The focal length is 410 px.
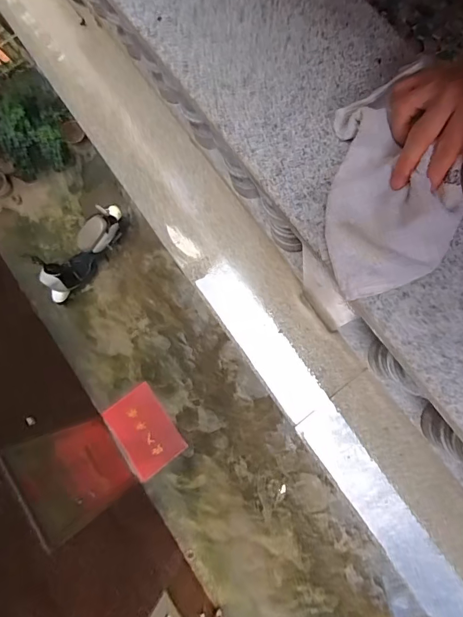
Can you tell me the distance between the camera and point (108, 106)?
1.403 meters

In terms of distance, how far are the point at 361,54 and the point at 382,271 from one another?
0.217m

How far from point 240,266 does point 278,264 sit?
0.381 feet

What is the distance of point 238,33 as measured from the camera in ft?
1.201

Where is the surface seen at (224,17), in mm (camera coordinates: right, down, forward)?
(-7, -291, 370)

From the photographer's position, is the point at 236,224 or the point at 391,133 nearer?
the point at 391,133

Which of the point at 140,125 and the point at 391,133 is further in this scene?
the point at 140,125

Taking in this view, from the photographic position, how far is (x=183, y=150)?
1.321 metres

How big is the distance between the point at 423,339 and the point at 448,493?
101.9cm

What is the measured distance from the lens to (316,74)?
1.142 feet

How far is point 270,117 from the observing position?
0.353 m

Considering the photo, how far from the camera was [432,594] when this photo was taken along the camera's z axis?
1.114 meters

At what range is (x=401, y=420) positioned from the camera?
3.796 feet

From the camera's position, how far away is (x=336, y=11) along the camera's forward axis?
350 millimetres

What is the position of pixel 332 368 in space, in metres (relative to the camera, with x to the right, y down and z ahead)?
(0.308, 0.164, 1.207)

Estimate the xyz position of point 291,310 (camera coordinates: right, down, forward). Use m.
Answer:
(0.191, -0.006, 1.230)

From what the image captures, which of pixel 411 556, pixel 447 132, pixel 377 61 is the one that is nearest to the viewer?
pixel 447 132

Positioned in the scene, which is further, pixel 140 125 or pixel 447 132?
pixel 140 125

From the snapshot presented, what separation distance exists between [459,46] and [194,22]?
139.7 centimetres

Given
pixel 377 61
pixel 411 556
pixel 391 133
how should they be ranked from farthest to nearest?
1. pixel 411 556
2. pixel 377 61
3. pixel 391 133

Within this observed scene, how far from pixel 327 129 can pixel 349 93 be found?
1.72 inches

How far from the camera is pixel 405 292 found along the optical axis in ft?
1.042

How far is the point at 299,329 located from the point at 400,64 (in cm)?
94.0
